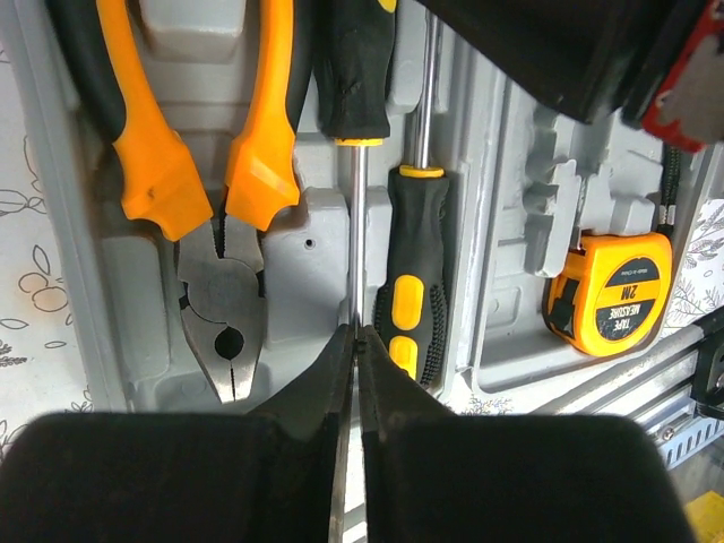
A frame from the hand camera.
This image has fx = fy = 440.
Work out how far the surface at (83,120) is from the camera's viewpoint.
0.101 m
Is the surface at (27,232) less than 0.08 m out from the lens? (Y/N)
N
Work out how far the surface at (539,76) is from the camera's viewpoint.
0.061 m
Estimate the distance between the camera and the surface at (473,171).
0.144 m
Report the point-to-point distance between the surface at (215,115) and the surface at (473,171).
0.081 m
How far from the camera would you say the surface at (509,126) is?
0.144 m
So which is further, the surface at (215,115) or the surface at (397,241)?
the surface at (397,241)
